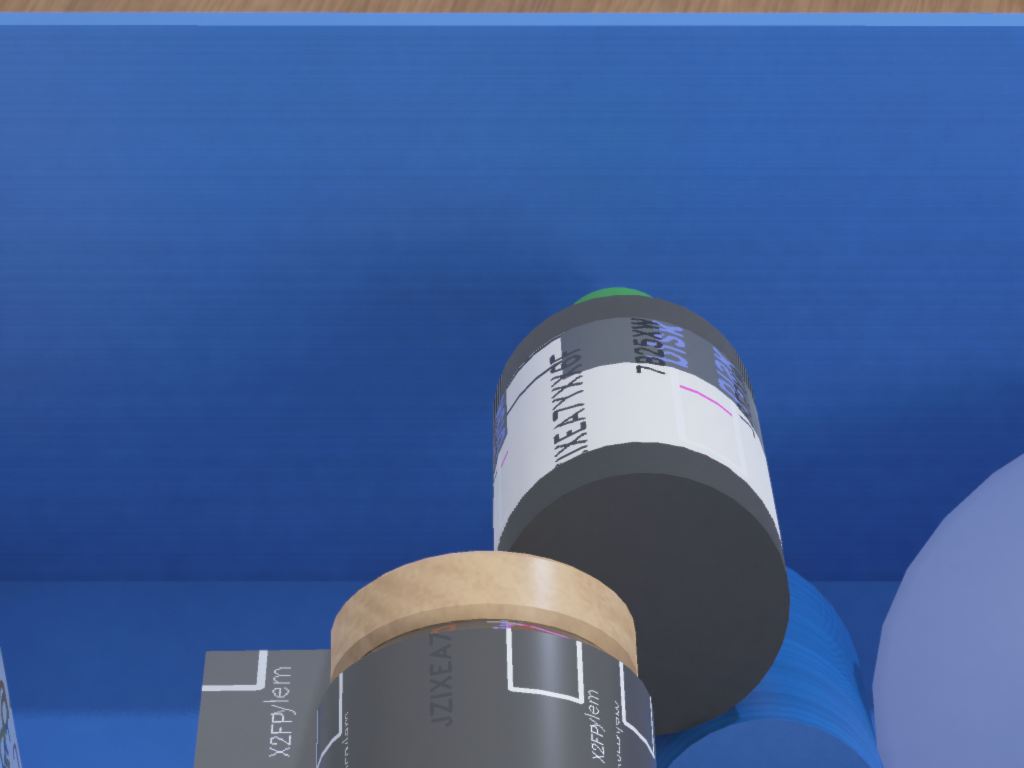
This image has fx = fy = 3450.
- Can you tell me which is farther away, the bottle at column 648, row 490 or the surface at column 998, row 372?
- the surface at column 998, row 372
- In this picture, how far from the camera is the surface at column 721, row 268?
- 85.8 cm
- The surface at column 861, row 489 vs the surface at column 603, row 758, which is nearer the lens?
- the surface at column 603, row 758
